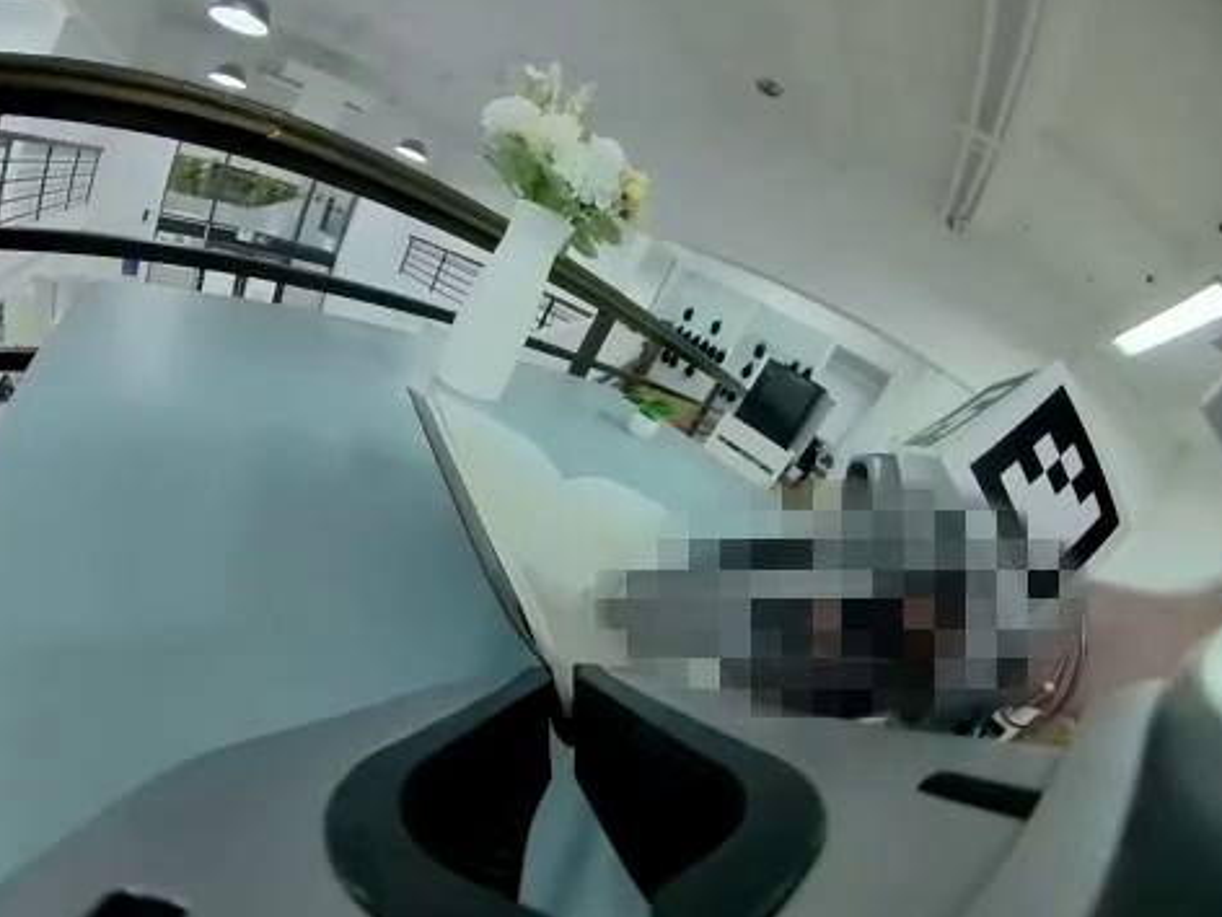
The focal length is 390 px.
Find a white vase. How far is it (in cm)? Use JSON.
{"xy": [493, 314], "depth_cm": 43.7}
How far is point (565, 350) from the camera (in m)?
1.148
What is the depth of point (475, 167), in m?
4.758
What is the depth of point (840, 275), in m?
2.928
